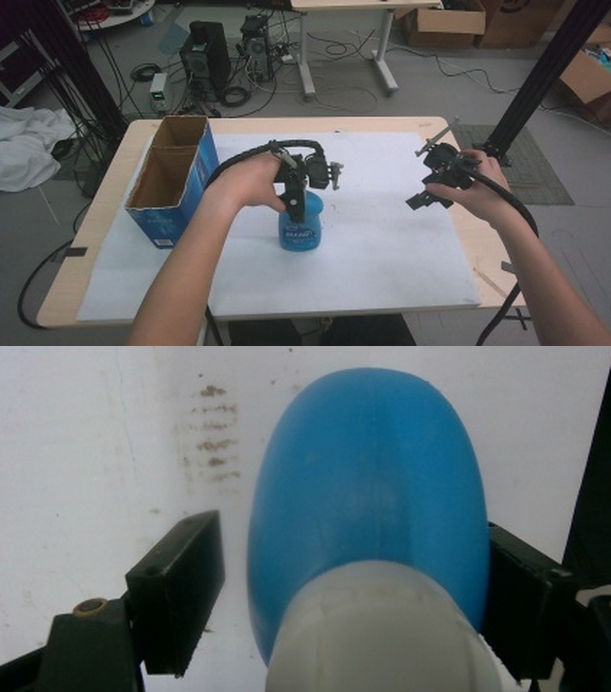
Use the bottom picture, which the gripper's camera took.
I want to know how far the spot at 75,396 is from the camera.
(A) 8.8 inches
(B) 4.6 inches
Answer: A
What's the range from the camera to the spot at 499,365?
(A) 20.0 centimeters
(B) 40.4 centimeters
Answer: A
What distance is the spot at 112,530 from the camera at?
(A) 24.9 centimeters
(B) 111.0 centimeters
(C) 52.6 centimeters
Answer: A
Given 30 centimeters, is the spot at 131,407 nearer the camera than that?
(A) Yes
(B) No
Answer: A
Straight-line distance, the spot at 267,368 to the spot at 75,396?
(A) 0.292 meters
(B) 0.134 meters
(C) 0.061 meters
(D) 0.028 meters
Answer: B
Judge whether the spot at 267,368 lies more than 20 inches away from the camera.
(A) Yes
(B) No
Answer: B
